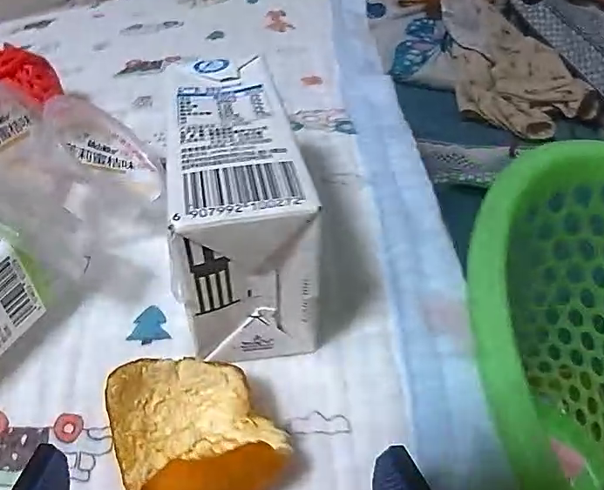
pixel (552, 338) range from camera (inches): 13.7
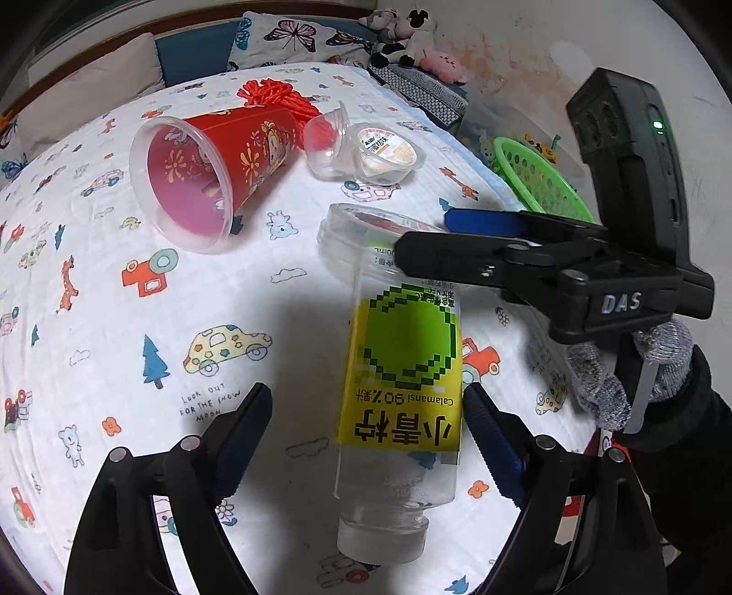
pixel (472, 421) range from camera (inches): 4.1
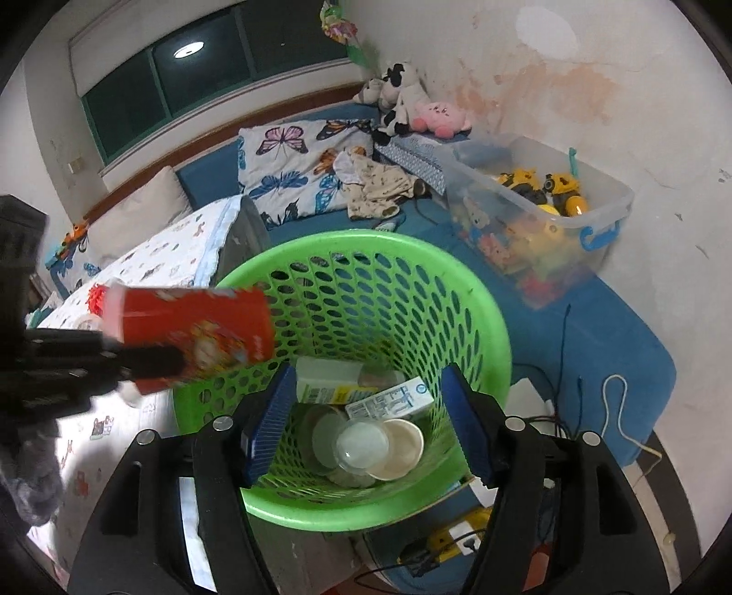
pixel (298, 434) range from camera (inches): 13.6
